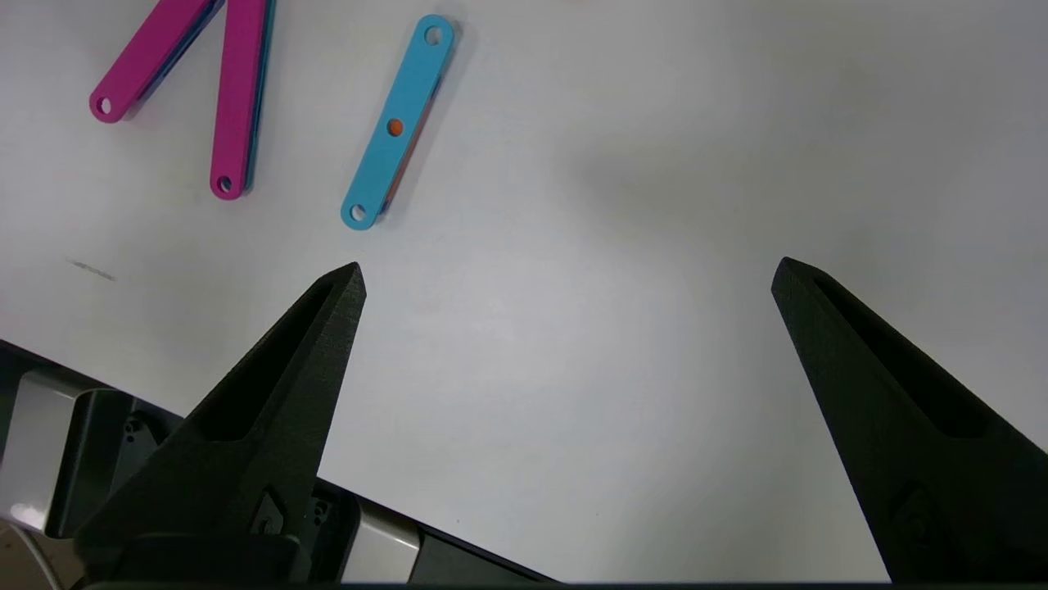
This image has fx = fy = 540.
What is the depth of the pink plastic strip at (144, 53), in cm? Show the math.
Actual size: about 2.2 cm
Opposite edges: (129, 42), (162, 66)
Size in the image = sqrt((162 - 129)^2 + (66 - 42)^2) = 41 px
Depth = focal length * actual size / size in the image = 540 * 2.2 / 41 = 29.0 cm
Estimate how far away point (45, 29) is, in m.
0.317
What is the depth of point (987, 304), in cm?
26.6
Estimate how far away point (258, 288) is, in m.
0.327
